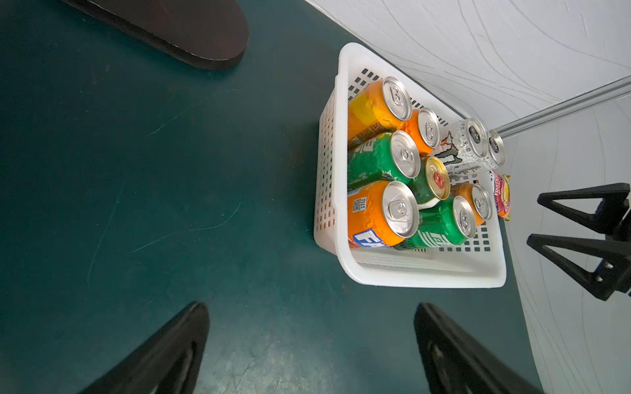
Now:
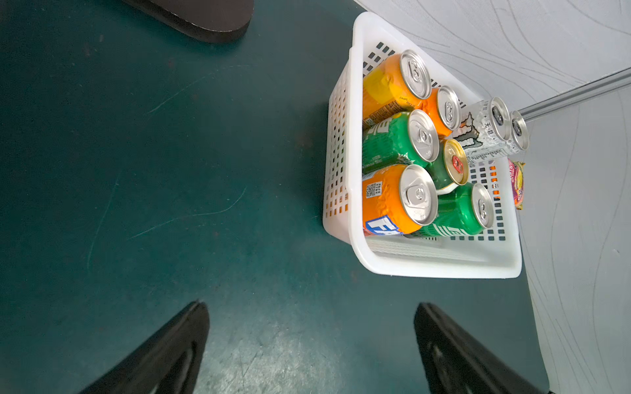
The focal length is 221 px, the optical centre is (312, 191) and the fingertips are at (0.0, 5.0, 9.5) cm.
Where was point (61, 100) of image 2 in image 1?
[69, 125]
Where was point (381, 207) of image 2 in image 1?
[366, 220]
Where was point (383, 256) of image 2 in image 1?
[369, 268]
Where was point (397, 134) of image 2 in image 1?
[381, 153]
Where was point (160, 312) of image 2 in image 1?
[155, 324]
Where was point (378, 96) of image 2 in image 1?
[364, 118]
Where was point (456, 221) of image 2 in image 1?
[441, 233]
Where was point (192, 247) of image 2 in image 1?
[187, 261]
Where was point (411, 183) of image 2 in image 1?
[393, 198]
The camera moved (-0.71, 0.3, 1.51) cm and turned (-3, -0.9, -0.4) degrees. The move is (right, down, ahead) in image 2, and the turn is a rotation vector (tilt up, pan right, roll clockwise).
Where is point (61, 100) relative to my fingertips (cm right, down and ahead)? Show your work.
Same point in image 1: (69, 125)
Lens distortion: small
With the camera's turn undone = (69, 125) rotated by (3, 0.9, 0.4) degrees = (73, 112)
Parallax in x = 73 - 61 = 12 px
Pixels from centre = 73 - 312 = -239 px
Depth = (focal length · move right - pixels from centre · move ahead) / parallax = (221 · (-0.71) - (-239) · 1.51) / 12 = (-156.91 - (-360.89)) / 12 = 203.98 / 12 = 17.0 cm
Right of the camera ≈ -19.4 cm
Down from the camera ≈ -6.5 cm
Offset = (right, down, depth) - fingertips = (-19.4, -6.5, 17.0) - (0.0, 5.0, 9.5) = (-19.4, -11.5, 7.5) cm
Between the fingers? no
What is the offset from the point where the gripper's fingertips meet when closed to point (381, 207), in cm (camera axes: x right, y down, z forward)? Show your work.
Same point in image 1: (366, 220)
Lens distortion: small
With the camera's turn undone = (366, 220) rotated by (3, 0.9, 0.4) degrees = (369, 209)
Parallax in x = 369 - 381 = -12 px
Pixels from centre = 369 - 312 = 57 px
Depth = (focal length · move right - pixels from centre · move ahead) / parallax = (221 · (-0.71) - 57 · 1.51) / (-12) = (-156.91 - 86.07) / (-12) = -242.98 / (-12) = 20.2 cm
Right of the camera = (x - centre x) · depth / focal length = (381 - 312) · 20.2 / 221 = 6.3 cm
Down from the camera = (y - centre y) · depth / focal length = (207 - 191) · 20.2 / 221 = 1.5 cm
Offset = (right, down, depth) - fingertips = (6.3, 1.5, 20.2) - (0.0, 5.0, 9.5) = (6.3, -3.5, 10.7) cm
Between the fingers? no
